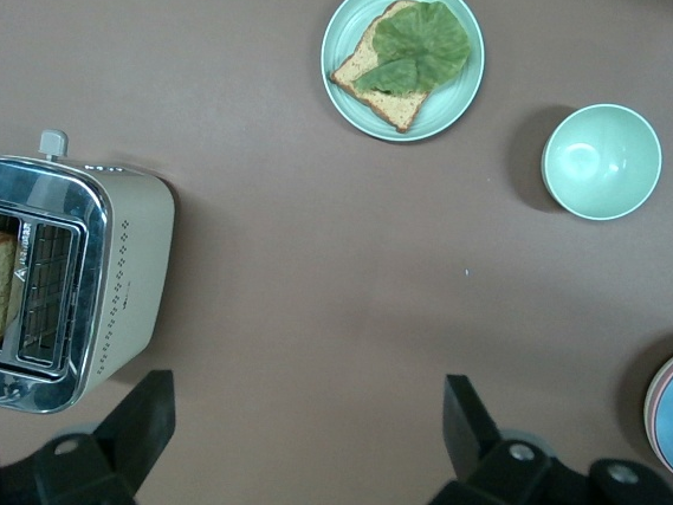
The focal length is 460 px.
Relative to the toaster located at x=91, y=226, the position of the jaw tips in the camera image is lower.
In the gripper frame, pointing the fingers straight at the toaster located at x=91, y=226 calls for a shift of 22.5cm to the left and 3.8cm up.
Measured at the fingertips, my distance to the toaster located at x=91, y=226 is 35.5cm.
